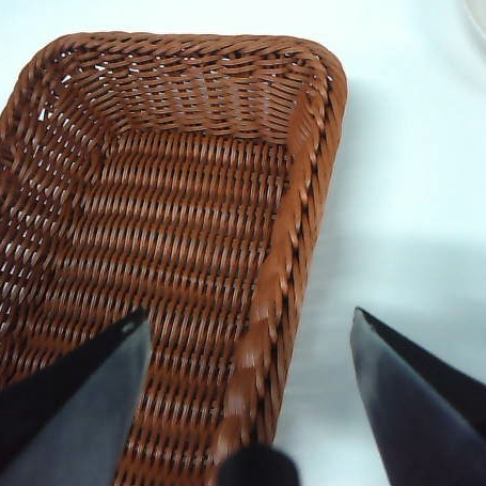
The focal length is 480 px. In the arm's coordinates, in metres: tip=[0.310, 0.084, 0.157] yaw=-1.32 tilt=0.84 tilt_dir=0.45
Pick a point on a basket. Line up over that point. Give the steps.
Basket: pixel (168, 187)
Where the gripper would land: (301, 388)
Error right in the picture ≈ -0.079 m
Error up in the picture ≈ 0.121 m
Picture right, in the arm's axes = (cos(yaw), sin(yaw)) = (cos(-1.32), sin(-1.32)) = (0.248, -0.969)
Picture up, in the arm's axes = (-sin(yaw), cos(yaw)) = (0.969, 0.248)
Move = error right * picture right + error up * picture up = -0.079 * (0.248, -0.969) + 0.121 * (0.969, 0.248) = (0.098, 0.107) m
Goal = tip + move = (0.310, 0.084) + (0.098, 0.107) = (0.408, 0.191) m
Length of the move = sqrt(0.098^2 + 0.107^2) = 0.145 m
Lined up before the move (within 0.02 m)? 0.145 >= 0.02, so no
